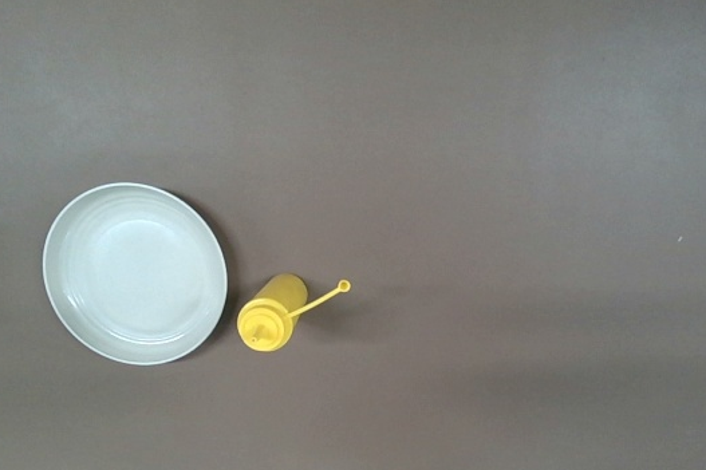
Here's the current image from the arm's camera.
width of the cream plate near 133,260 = 0.196 metres.
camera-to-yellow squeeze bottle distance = 0.430 metres.
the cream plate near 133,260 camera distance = 0.568 metres.
